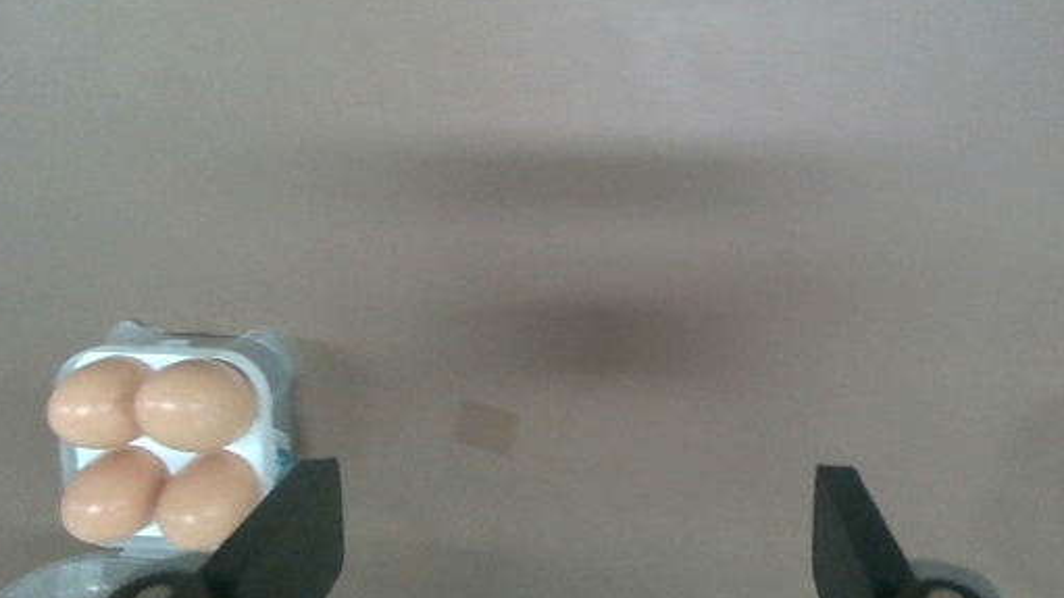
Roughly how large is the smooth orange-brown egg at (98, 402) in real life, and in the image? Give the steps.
Physical size ≈ 3.8 cm
Endpoints: (98, 361), (98, 446)
Apparent size = 446 - 361 = 85 px
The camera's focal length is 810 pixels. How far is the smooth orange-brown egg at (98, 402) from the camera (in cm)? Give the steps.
Depth = focal length * physical size / apparent size = 810 * 3.8 / 85 = 36.2 cm
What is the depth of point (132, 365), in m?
0.378
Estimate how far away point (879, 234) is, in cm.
39.2
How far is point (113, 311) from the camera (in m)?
0.415
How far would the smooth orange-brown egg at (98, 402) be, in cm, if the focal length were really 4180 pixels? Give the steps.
Depth = focal length * physical size / apparent size = 4180 * 3.8 / 85 = 186.9 cm
